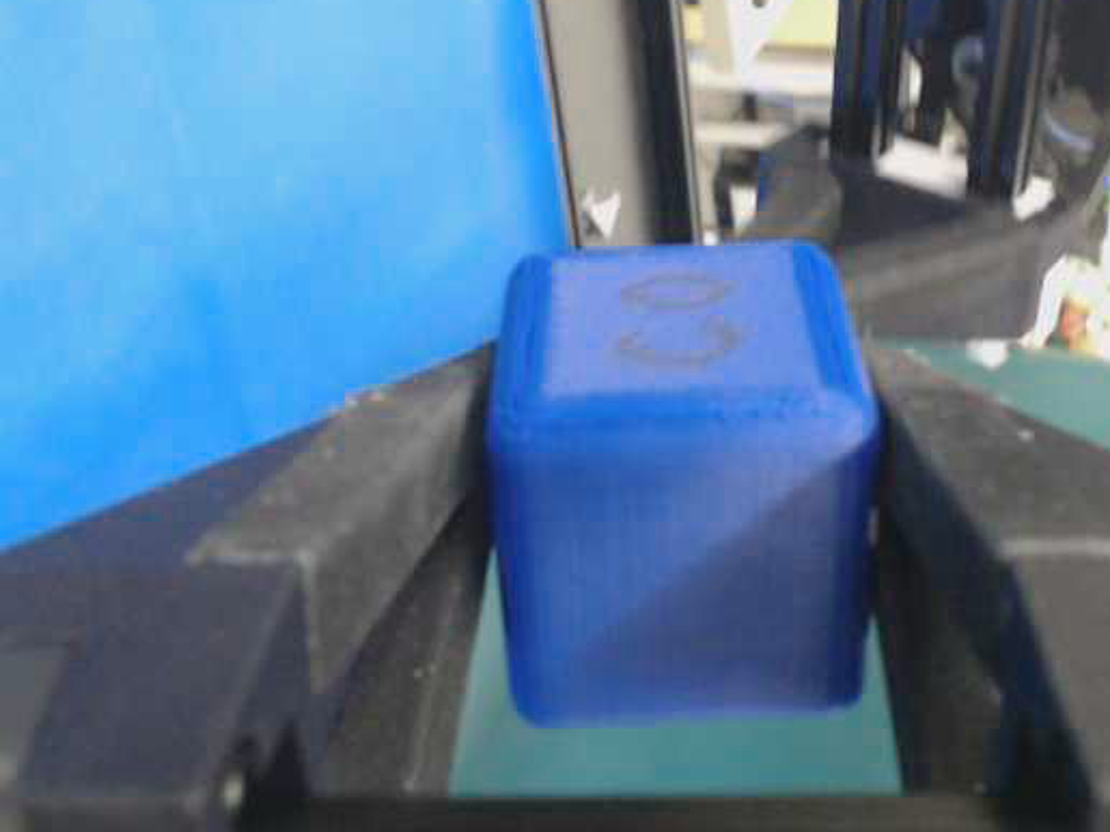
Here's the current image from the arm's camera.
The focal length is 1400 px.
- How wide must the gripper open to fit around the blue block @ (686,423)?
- 1.4in
